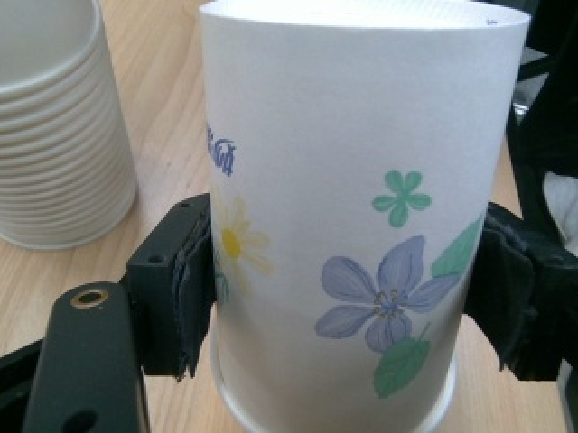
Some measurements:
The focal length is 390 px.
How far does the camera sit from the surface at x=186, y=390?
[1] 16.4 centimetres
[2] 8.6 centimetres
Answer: 1
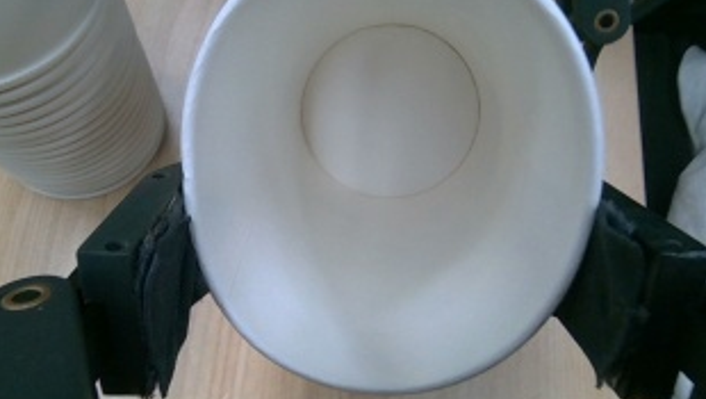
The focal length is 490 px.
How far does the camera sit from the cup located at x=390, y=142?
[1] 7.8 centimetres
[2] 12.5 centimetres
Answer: 2
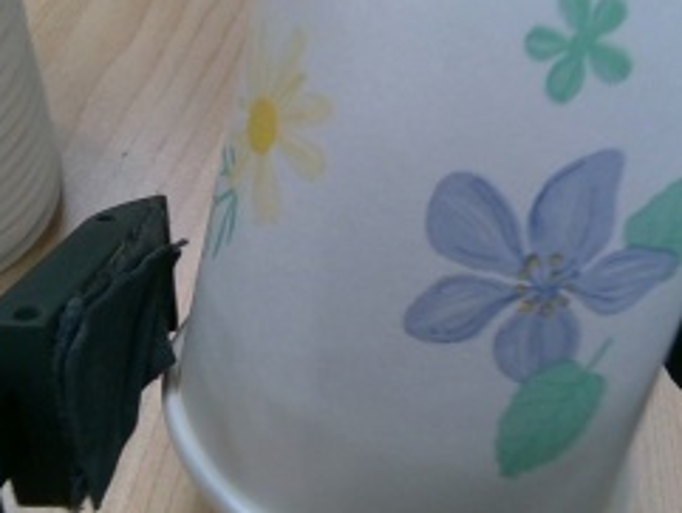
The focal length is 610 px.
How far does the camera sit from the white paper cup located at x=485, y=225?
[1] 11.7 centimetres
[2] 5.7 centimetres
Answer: 2
